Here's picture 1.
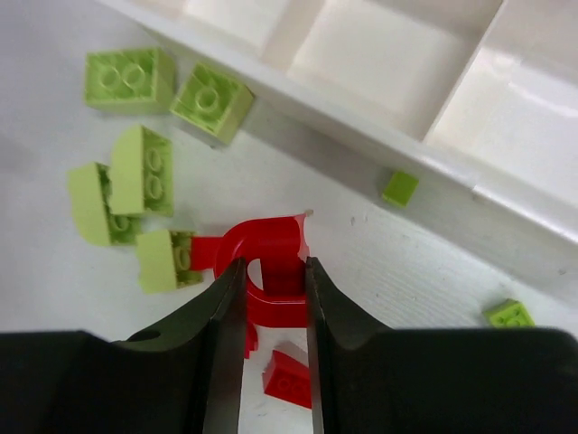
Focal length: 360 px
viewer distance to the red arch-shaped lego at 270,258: 137 mm
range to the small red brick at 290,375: 180 mm
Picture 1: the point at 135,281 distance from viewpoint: 219 mm
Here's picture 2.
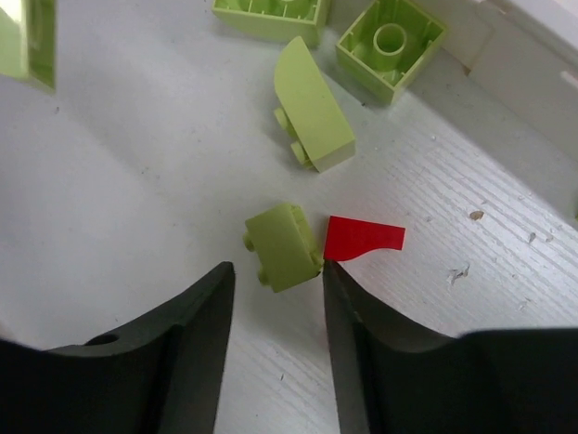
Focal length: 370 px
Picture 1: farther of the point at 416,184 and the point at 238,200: the point at 238,200
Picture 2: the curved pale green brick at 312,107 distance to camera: 143 mm
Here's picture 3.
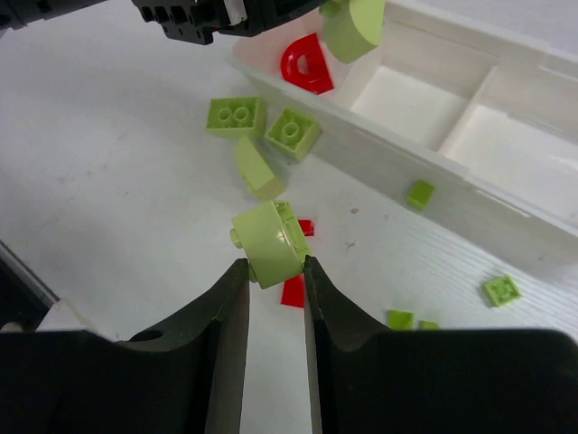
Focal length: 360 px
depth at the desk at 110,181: 354 mm
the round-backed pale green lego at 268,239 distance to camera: 142 mm
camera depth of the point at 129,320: 308 mm
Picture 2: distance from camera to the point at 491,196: 159 mm
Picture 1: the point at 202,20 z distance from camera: 217 mm
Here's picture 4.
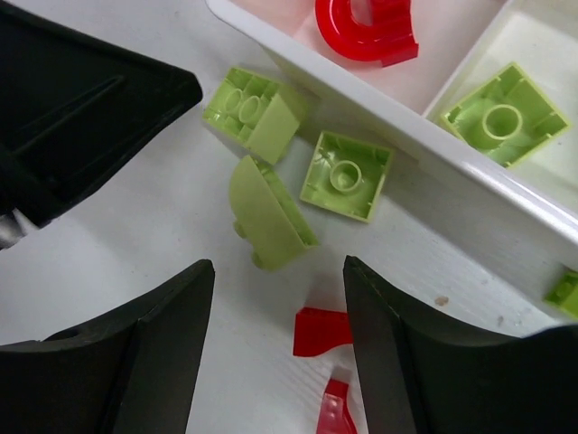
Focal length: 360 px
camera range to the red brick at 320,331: 159 mm
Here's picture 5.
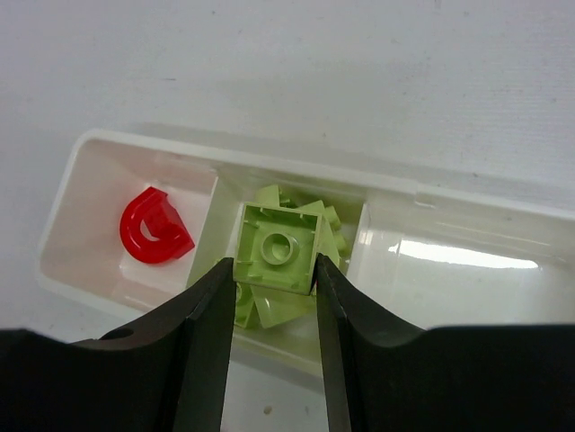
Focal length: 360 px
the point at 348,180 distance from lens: 163 mm
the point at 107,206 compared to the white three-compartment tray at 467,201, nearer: the white three-compartment tray at 467,201
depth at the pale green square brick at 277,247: 139 mm
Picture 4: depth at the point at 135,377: 75 mm
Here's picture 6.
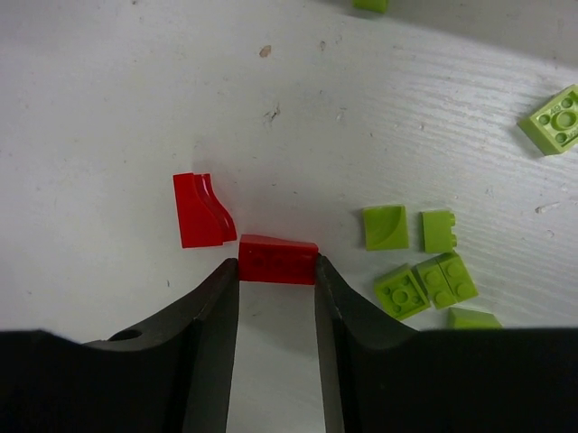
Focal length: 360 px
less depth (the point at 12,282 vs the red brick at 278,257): the red brick at 278,257
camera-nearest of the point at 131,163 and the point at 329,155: the point at 329,155
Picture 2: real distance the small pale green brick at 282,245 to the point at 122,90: 126 mm
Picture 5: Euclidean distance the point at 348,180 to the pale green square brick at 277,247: 49 mm
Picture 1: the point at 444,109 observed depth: 174 mm
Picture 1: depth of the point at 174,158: 219 mm
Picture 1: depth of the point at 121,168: 191 mm
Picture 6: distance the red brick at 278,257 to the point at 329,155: 47 mm
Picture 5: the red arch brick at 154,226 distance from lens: 232 mm
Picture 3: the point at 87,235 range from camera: 344 mm
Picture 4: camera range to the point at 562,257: 143 mm
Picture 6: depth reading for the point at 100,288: 185 mm
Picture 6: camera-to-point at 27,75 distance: 185 mm
